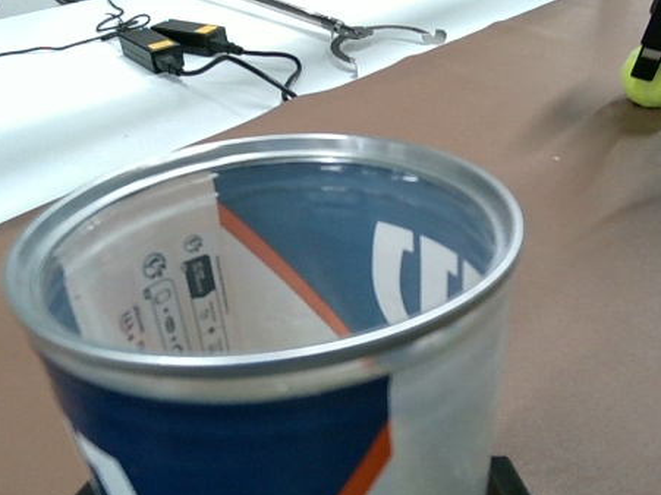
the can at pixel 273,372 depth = 8.2 cm
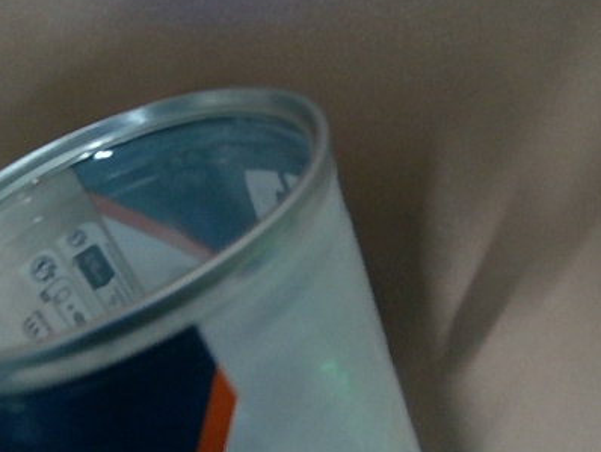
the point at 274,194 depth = 13.0 cm
